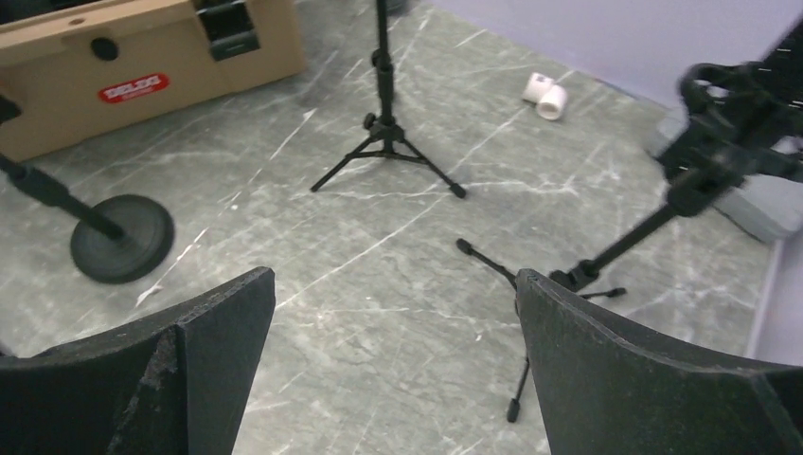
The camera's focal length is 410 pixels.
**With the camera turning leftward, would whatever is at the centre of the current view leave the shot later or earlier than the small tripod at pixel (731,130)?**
Later.

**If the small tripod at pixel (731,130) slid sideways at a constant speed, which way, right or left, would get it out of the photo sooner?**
Right.

